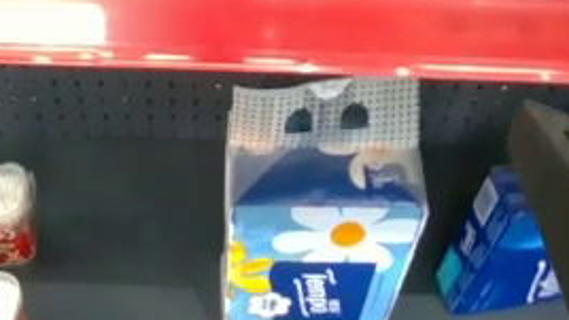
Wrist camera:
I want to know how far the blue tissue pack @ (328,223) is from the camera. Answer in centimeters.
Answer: Roughly 49.2 centimeters from the viewpoint.
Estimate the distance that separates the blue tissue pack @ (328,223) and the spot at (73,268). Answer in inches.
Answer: My estimate is 11.5 inches.
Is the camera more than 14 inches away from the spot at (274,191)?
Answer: yes
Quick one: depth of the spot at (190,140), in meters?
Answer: About 0.777 meters from the camera.
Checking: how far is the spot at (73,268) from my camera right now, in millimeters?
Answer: Roughly 658 millimeters.
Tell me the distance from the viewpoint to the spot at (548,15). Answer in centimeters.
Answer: Approximately 29.2 centimeters.
